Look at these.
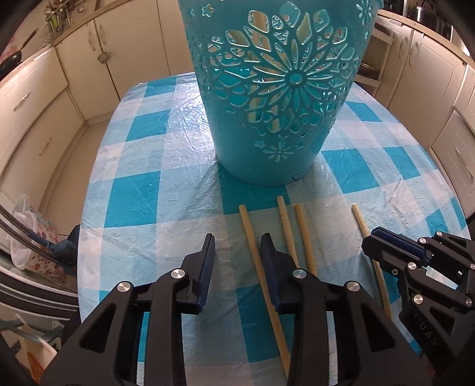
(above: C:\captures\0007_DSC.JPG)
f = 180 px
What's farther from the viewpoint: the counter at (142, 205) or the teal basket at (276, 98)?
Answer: The counter is more distant.
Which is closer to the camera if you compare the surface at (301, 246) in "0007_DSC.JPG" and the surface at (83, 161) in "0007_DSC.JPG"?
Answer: It's the surface at (301, 246) in "0007_DSC.JPG".
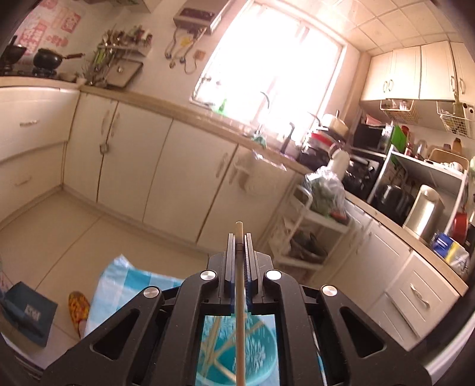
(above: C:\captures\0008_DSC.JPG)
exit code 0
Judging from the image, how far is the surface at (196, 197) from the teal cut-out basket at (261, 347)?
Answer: Just about 34.4 inches.
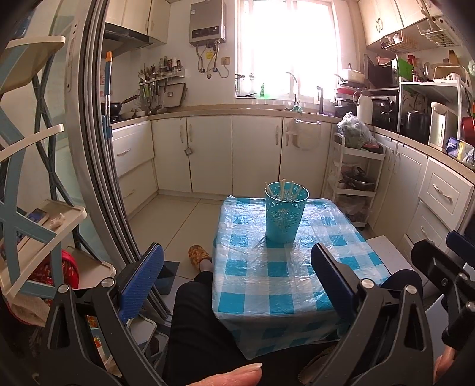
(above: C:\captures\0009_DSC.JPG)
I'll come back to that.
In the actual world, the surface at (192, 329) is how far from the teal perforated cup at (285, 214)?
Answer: It's about 14.4 inches.
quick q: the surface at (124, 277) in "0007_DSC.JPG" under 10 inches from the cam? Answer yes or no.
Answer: Yes.
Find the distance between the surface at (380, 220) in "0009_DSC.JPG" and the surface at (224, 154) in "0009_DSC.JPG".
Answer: Just about 49.7 inches.
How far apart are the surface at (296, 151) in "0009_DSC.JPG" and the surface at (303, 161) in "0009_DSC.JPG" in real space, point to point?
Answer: Approximately 3.8 inches.
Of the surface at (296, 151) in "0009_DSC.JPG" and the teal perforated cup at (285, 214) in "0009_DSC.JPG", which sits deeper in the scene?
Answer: I'd go with the surface at (296, 151) in "0009_DSC.JPG".
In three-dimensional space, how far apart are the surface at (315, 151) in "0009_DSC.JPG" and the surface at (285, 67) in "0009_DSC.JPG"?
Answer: 38.8 inches
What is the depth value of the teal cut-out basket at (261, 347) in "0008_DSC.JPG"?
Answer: I'd estimate 6.8 inches.
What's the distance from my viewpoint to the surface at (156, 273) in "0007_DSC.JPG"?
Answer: I'd say 4.5 inches.
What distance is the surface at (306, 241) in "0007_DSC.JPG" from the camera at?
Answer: It's 4.8 inches away.
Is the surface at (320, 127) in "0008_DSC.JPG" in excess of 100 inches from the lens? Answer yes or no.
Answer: No.
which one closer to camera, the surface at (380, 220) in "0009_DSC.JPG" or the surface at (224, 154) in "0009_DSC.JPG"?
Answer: It looks like the surface at (380, 220) in "0009_DSC.JPG" is nearer.
